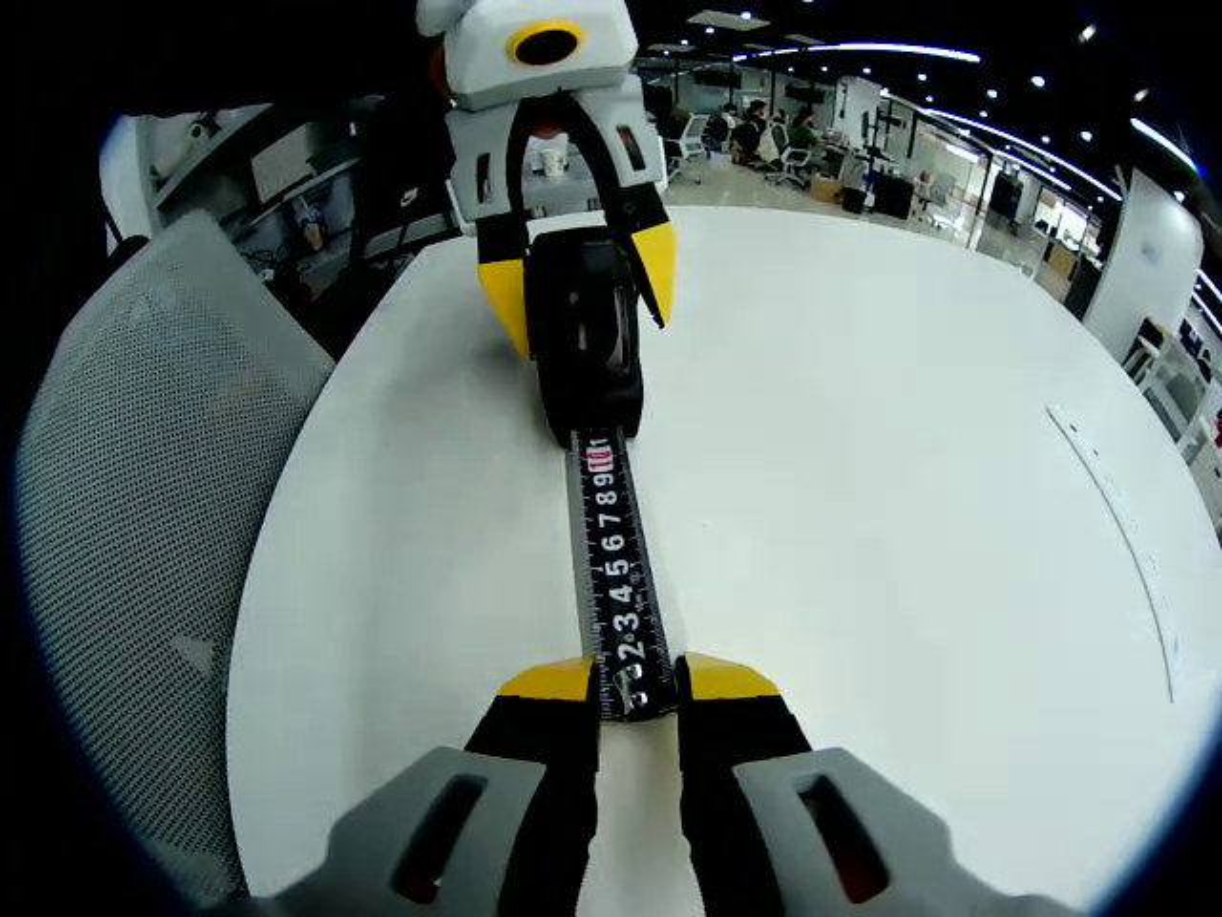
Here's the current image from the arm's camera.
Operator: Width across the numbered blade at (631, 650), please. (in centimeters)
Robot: 2.3
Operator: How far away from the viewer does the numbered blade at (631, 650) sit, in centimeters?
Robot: 11.3
